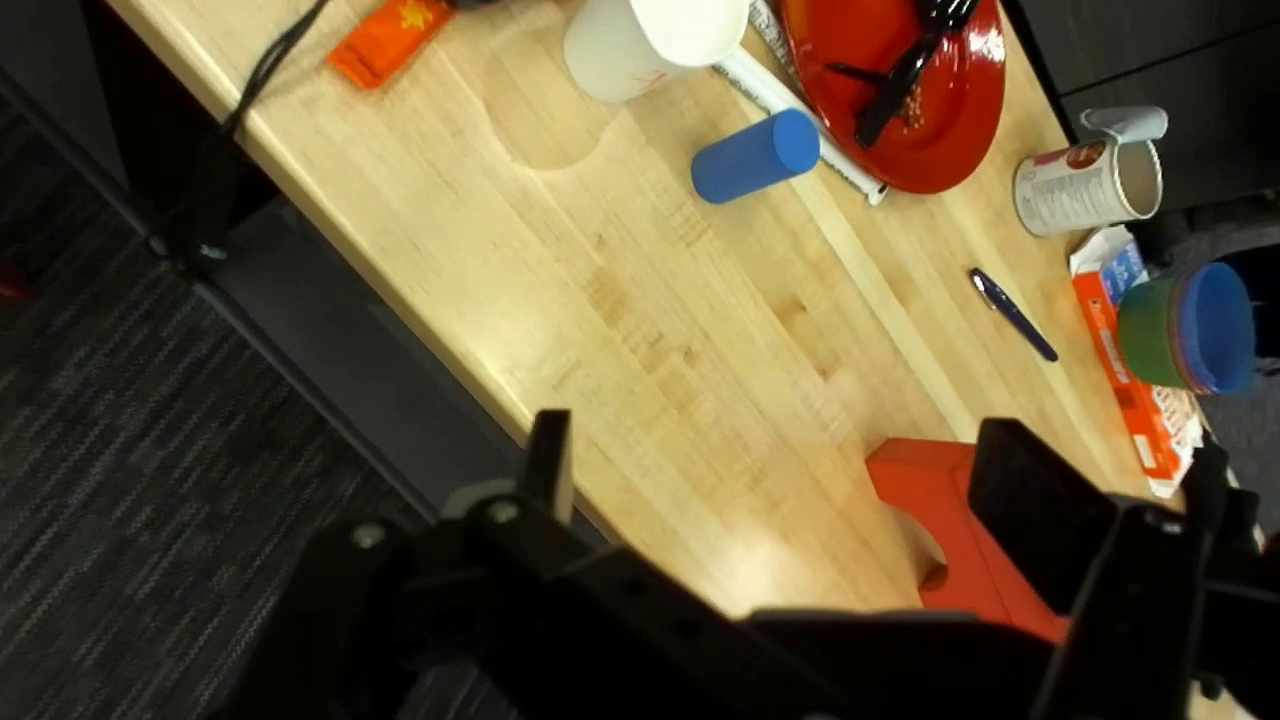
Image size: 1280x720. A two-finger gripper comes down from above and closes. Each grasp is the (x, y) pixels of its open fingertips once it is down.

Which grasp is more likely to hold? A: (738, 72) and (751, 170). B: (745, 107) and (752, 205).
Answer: B

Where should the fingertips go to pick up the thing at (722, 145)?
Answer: [[743, 111], [779, 200]]

